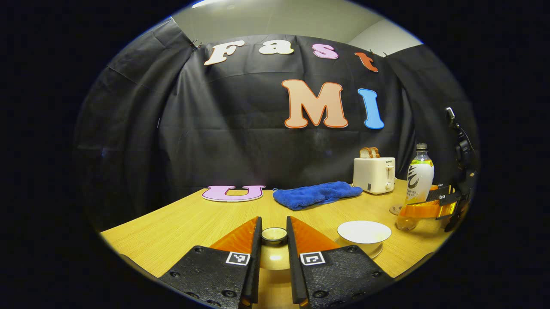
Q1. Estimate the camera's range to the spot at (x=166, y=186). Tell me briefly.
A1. 56.6 cm, roughly.

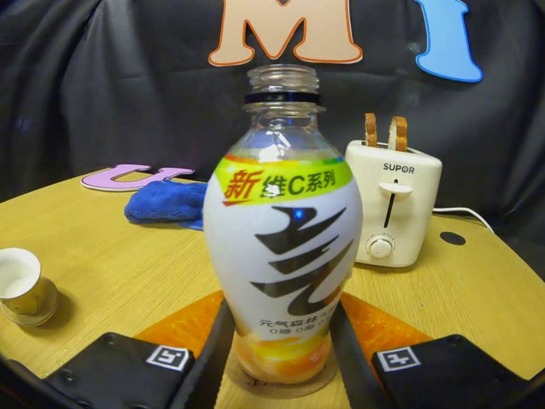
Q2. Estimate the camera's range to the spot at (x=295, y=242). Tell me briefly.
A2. 7.9 cm, roughly.

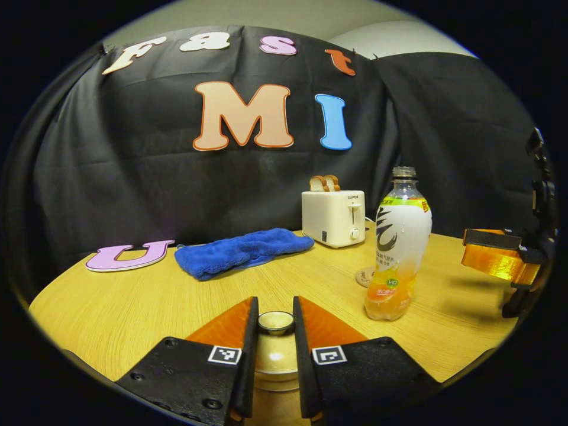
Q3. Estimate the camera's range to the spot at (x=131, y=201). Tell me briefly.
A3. 48.1 cm, roughly.

